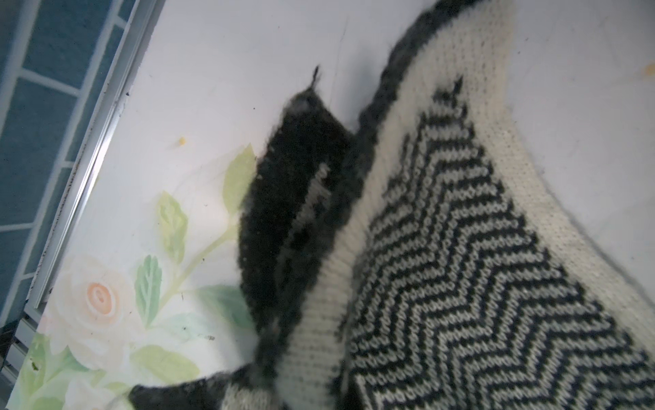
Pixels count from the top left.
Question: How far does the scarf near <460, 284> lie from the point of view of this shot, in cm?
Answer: Maybe 11.4 cm.

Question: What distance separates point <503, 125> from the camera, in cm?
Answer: It's roughly 10.8 cm from the lens.

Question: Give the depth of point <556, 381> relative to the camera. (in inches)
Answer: Looks like 4.2 in.

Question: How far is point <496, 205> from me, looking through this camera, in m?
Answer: Point <496, 205> sits about 0.111 m away.

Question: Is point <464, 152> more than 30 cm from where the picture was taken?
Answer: no

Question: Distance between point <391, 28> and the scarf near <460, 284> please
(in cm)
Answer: They're about 12.3 cm apart.

